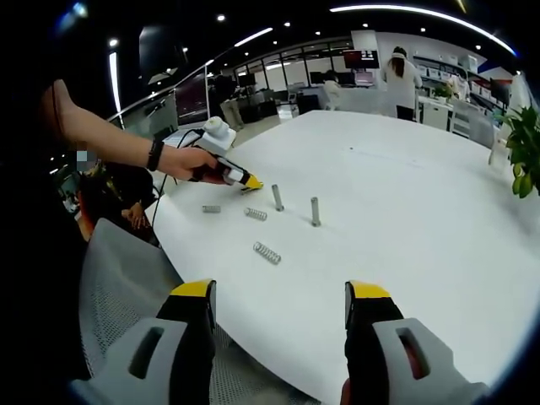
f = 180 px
Query: Please estimate how far the surface at (312, 96) lies from the surface at (307, 353).
Result: Looks like 489.6 centimeters.
Query: If I drew a straight line from the surface at (353, 150) to the surface at (365, 148), how long would it be?
Result: Approximately 4.9 centimeters.
Query: The surface at (278, 86) — depth?
Result: 465.2 centimeters, roughly.
